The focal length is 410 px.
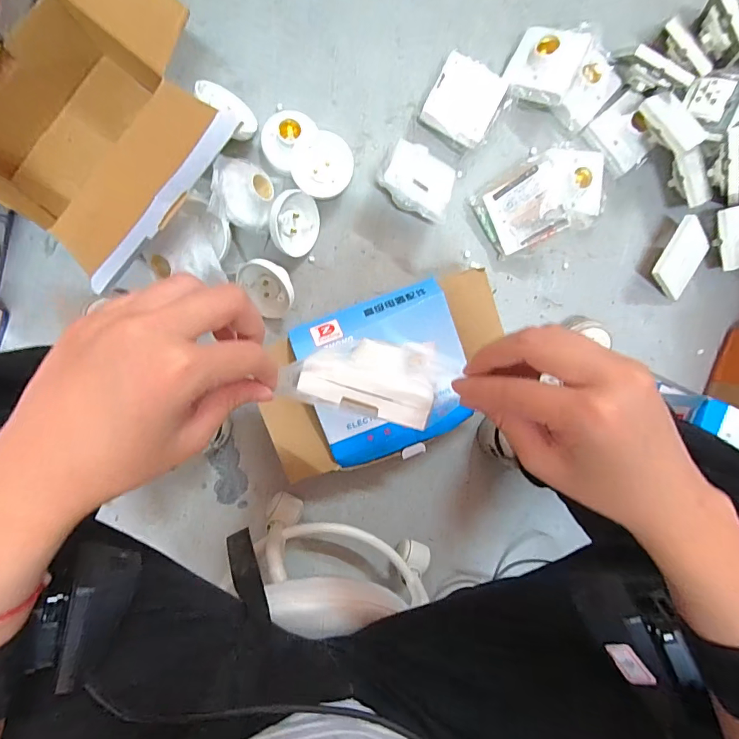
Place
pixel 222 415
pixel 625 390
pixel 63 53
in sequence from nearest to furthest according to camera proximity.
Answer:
pixel 625 390 → pixel 222 415 → pixel 63 53

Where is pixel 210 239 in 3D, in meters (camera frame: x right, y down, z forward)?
(-0.194, -0.157, 0.501)

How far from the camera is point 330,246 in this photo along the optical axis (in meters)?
0.573

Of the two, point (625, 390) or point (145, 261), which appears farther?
point (145, 261)

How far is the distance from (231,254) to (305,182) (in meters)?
0.132

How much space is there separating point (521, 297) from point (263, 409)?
40.7 cm

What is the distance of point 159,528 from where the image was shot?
1.793 ft

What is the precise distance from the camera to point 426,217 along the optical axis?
20.63 inches

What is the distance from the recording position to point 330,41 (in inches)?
22.09

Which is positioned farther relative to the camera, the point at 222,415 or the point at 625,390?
the point at 222,415

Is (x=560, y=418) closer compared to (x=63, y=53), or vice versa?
(x=560, y=418)

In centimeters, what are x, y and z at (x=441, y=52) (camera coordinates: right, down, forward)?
(9.3, -41.9, 57.5)

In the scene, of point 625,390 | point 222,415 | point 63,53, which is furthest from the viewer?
point 63,53

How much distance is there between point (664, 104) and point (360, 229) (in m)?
0.426

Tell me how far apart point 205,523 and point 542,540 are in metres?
0.491

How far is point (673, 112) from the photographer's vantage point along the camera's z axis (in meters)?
0.573

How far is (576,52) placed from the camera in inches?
21.53

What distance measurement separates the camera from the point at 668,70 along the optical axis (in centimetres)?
55.2

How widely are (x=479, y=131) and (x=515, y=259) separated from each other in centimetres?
17.1

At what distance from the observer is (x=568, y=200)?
59.4 cm

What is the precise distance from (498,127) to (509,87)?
1.72 inches

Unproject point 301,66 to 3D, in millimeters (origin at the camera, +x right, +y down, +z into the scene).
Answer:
(-91, -397, 561)

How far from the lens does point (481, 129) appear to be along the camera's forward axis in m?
0.549
